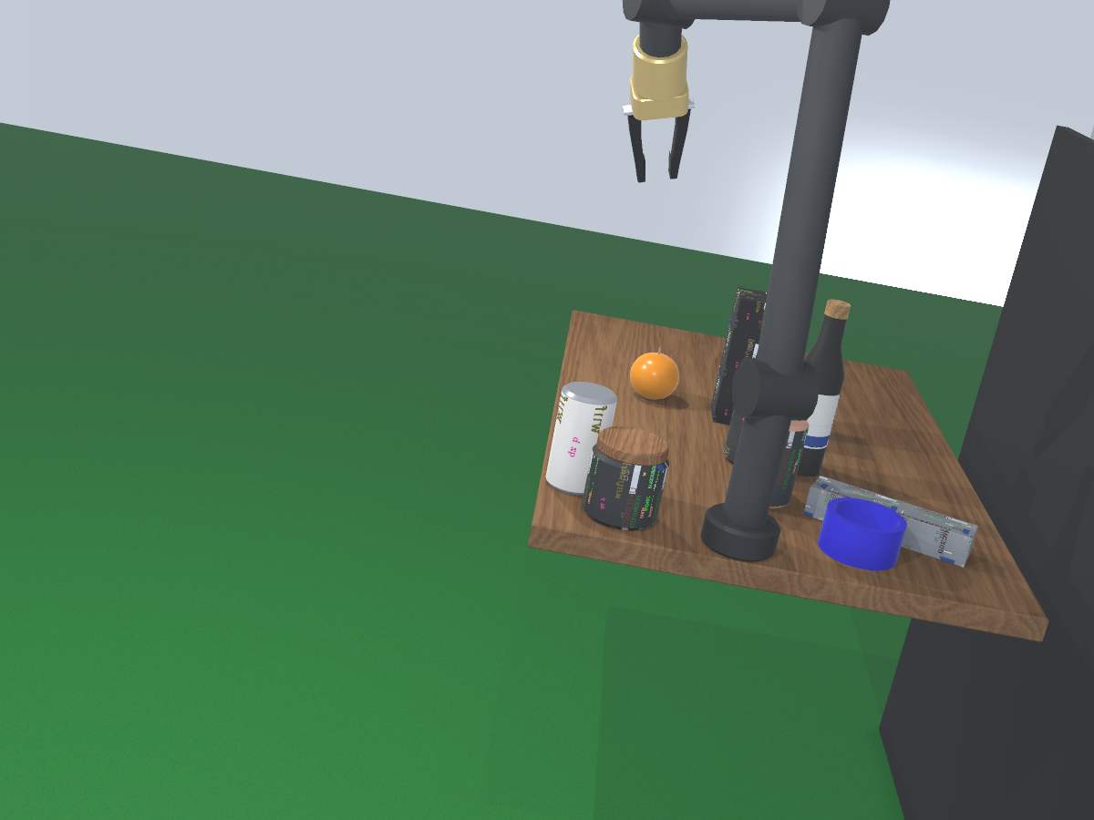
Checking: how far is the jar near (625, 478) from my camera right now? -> 5.1 feet.
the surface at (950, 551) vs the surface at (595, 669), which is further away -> The surface at (595, 669).
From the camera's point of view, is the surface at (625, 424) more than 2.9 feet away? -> Yes.
